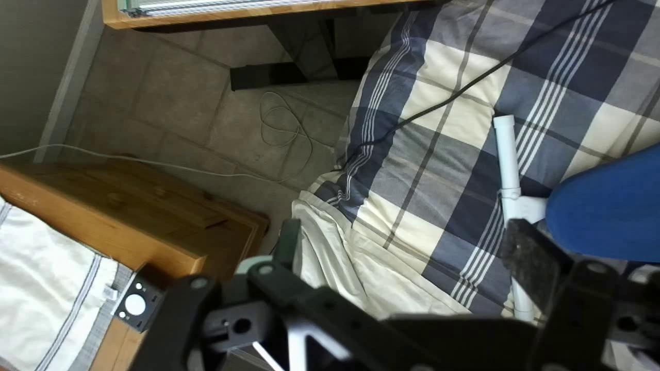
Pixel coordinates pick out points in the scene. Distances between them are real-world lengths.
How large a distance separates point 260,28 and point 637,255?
124.5cm

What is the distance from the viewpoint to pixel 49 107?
1342mm

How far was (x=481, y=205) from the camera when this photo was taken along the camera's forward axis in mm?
652

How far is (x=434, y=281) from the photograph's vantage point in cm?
65.7

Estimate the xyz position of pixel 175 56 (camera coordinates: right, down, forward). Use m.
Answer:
(-0.575, -0.484, 1.385)

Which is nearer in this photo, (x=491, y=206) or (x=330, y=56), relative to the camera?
(x=491, y=206)

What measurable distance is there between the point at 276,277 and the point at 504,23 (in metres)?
0.69

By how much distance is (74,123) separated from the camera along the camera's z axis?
1443 mm

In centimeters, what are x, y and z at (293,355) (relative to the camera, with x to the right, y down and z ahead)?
(-1.0, 4.3, 9.7)

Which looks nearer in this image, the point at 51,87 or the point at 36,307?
the point at 36,307

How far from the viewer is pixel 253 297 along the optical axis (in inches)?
4.29

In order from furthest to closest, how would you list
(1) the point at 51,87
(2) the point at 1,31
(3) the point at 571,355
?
(1) the point at 51,87, (2) the point at 1,31, (3) the point at 571,355

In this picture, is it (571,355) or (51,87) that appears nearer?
(571,355)

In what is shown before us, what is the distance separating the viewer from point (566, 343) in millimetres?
77

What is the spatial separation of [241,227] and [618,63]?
1.05m

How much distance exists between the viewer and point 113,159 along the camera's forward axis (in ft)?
4.47

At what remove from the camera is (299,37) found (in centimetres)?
75.2

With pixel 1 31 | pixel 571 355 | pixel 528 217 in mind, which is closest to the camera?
pixel 571 355

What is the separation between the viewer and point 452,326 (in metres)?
0.09

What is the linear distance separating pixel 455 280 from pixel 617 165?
303mm

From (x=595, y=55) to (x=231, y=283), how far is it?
711mm

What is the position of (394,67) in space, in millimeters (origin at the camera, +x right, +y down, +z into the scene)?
(119, -231, 724)

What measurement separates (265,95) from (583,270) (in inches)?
52.49
